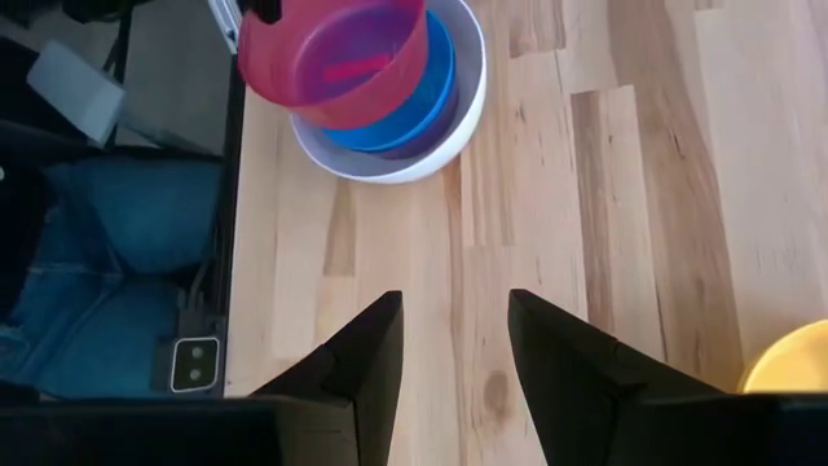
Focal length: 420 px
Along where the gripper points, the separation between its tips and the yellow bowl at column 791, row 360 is 0.109 m.
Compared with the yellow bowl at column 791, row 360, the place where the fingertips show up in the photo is higher.
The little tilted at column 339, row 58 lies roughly 0.232 m from the fingertips.
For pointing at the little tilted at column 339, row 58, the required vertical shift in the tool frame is up.
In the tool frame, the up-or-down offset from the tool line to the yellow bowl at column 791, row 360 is 0.100 m down.
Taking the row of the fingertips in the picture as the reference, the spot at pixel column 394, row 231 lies above it.
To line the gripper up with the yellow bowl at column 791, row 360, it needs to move 0.204 m right.
